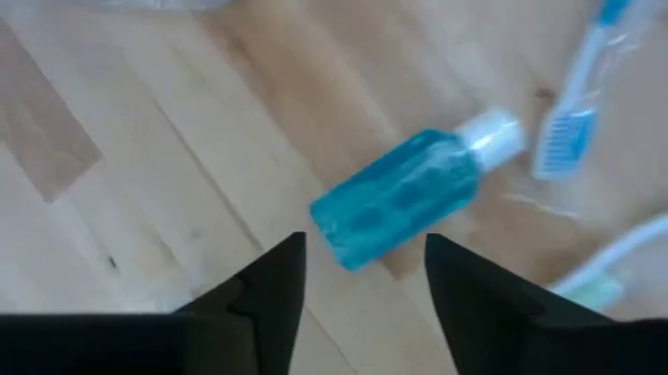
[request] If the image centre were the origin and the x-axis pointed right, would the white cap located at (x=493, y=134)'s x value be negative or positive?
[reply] Positive.
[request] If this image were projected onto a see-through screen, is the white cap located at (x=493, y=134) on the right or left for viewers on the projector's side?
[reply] Right.
